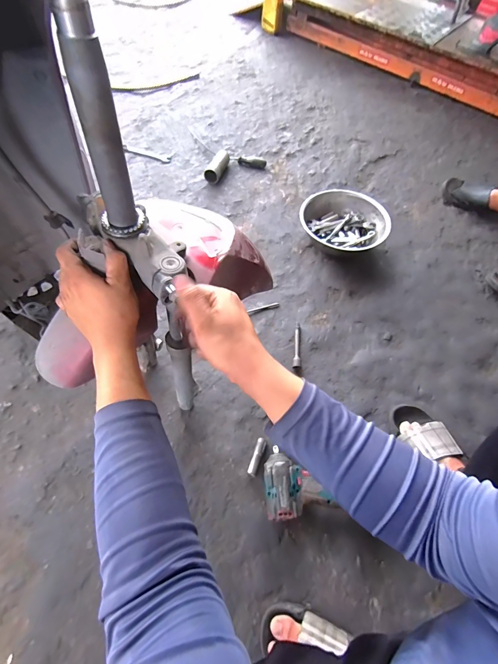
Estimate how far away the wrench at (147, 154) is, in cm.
115.1
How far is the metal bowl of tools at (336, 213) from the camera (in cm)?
96.9
